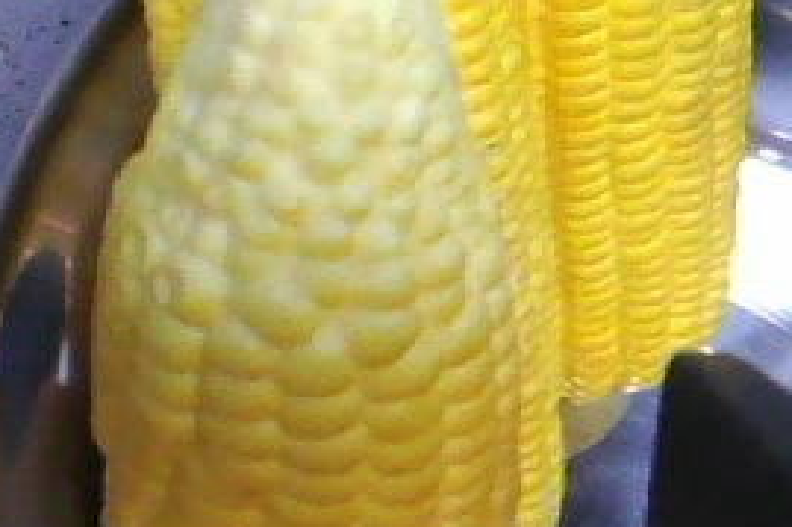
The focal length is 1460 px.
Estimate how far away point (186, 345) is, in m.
0.130
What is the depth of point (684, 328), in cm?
24.3
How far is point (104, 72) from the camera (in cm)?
20.2
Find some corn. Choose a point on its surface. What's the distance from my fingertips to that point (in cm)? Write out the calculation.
Where the fingertips would meet: at (215, 463), depth ≈ 12.0 cm
Corn: at (304, 351), depth ≈ 12.5 cm
Ahead = object depth - fingertip depth = 12.5 - 12.0 = 0.5 cm
Right of the fingertips ≈ 0.8 cm
Down from the fingertips ≈ -0.8 cm
Total distance = √(ahead² + right² + down²) = √(0.5² + 0.8² + (-0.8)²) = 1.2 cm
